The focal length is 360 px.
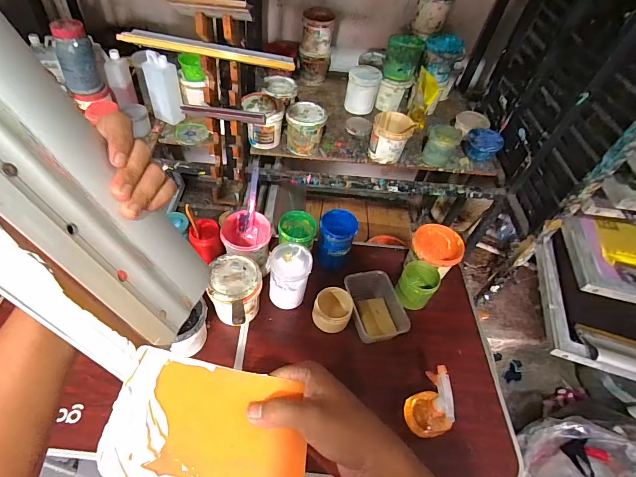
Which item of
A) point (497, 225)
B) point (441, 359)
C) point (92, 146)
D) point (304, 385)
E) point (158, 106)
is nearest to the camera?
point (92, 146)

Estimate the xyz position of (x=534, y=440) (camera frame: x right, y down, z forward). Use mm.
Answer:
(674, 636, 1190)

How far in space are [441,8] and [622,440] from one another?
4.578 feet

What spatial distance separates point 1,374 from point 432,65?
137.1 cm

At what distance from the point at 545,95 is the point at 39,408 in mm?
1305

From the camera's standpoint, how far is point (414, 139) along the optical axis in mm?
1332

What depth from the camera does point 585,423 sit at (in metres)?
1.096

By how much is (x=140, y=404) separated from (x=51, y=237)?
13.6 cm

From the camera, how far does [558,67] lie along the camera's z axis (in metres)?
1.039

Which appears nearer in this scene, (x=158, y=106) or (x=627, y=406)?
(x=158, y=106)

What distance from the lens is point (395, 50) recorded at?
1.226 meters

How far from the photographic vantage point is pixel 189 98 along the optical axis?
1.184m

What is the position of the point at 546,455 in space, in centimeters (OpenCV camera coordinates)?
(67.9, 65.4, 114.0)

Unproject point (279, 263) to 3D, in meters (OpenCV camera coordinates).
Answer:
(-0.097, 0.062, 0.857)

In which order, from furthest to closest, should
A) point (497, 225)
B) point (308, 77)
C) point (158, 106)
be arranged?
point (497, 225) > point (308, 77) > point (158, 106)

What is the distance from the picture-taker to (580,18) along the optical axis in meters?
0.972

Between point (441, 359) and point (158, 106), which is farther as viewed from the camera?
point (158, 106)

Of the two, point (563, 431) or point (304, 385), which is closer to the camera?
point (304, 385)

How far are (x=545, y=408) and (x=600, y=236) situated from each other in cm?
90.0

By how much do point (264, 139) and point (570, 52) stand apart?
0.859 m

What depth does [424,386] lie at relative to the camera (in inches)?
31.41

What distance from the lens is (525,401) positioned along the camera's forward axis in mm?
1511

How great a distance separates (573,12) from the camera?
1.000 m
